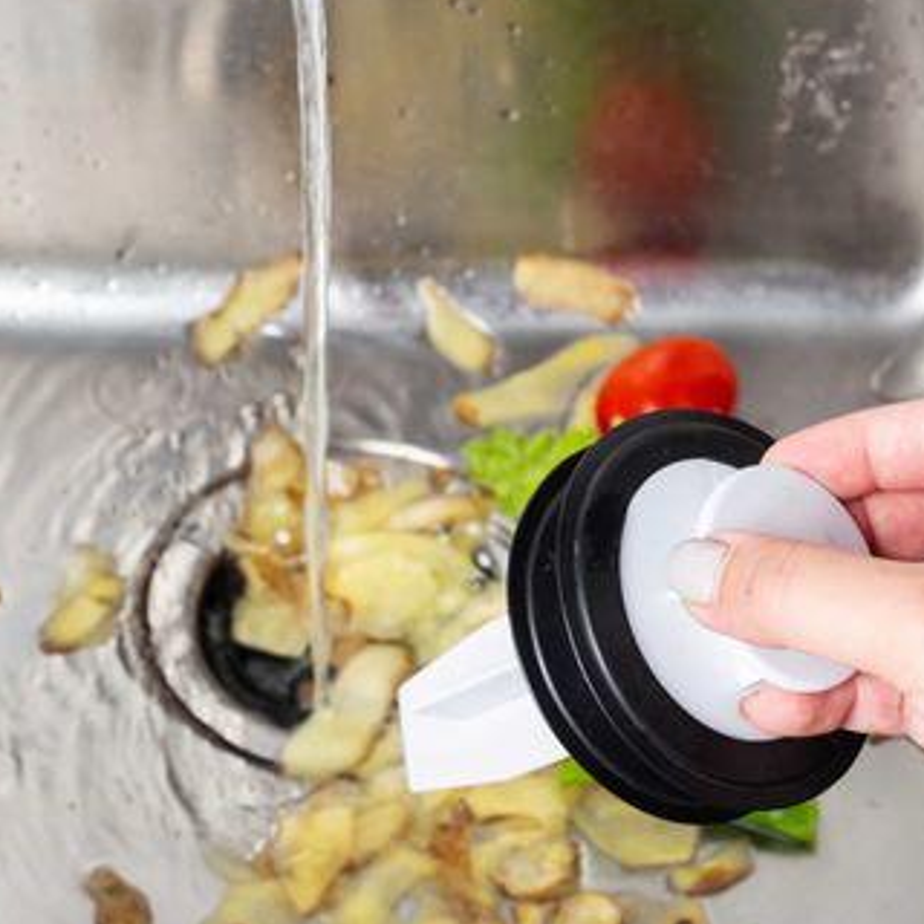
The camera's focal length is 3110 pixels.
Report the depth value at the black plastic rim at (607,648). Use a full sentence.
The estimated depth of the black plastic rim at (607,648) from the camera is 681 millimetres.
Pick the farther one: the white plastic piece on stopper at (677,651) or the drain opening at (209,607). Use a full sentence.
Out of the white plastic piece on stopper at (677,651) and the drain opening at (209,607), the one further from the camera is the drain opening.
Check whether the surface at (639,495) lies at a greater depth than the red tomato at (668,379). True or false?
False.
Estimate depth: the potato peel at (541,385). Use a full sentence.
Looking through the camera, the potato peel at (541,385) is about 929 millimetres away.
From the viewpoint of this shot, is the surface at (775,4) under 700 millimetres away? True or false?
False.
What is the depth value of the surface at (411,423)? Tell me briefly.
The surface at (411,423) sits 925 millimetres from the camera.
